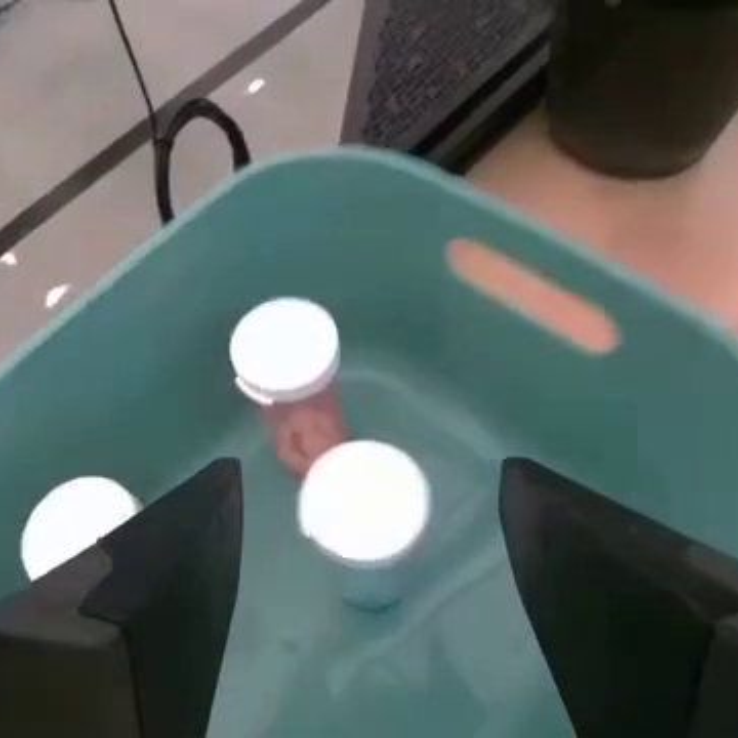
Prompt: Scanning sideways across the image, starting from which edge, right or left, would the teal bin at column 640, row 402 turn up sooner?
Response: Right

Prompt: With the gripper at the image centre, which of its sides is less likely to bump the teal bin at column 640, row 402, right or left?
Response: Left

